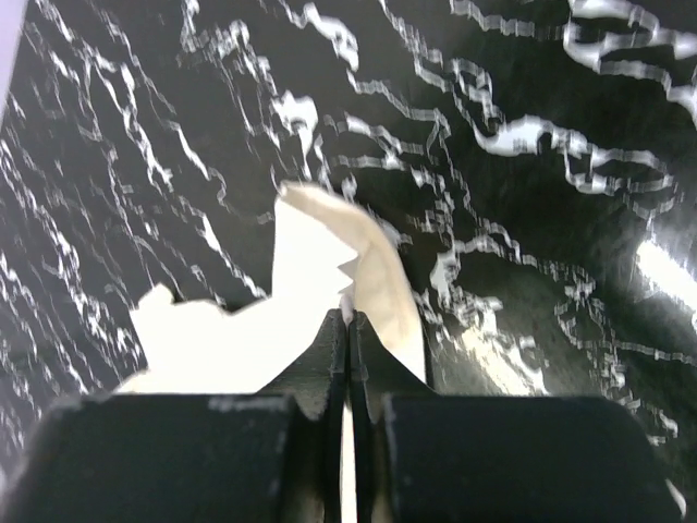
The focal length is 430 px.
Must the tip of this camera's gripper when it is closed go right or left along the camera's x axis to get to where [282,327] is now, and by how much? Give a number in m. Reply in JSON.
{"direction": "left", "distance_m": 0.048}

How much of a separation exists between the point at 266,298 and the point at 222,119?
5.37 inches

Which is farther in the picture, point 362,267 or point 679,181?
point 362,267

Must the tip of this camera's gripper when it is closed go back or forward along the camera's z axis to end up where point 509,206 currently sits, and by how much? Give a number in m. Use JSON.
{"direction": "forward", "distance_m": 0.069}

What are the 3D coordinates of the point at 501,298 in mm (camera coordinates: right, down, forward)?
(79, 17, 228)

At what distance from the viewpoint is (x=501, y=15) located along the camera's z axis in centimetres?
20.5

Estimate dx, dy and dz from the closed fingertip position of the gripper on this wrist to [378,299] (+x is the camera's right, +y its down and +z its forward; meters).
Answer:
(0.017, 0.000, 0.108)

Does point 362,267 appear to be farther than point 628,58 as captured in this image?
Yes

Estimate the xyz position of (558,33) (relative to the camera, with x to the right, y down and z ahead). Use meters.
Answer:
(0.094, -0.107, 0.194)

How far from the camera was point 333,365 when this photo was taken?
97 mm

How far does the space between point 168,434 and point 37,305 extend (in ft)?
2.109

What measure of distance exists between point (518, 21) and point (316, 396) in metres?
0.206

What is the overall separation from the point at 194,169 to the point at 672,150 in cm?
30.9

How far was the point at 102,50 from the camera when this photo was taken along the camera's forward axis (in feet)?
1.247

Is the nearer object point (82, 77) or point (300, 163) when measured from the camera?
point (300, 163)

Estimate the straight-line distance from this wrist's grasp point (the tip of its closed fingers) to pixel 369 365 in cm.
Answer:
5.3

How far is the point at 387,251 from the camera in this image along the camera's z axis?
252mm

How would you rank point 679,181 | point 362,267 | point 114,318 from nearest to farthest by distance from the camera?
point 679,181 → point 362,267 → point 114,318

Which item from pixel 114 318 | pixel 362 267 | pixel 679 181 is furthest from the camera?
pixel 114 318

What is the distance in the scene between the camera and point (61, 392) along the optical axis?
0.546m

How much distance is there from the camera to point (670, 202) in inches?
7.16

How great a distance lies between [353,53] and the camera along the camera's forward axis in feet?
0.821

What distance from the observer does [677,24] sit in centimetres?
17.1

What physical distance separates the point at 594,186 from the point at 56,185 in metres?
0.518

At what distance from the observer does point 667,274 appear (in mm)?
187

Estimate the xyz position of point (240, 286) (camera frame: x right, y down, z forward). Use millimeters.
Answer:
(-88, 16, 334)

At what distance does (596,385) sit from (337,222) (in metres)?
0.163
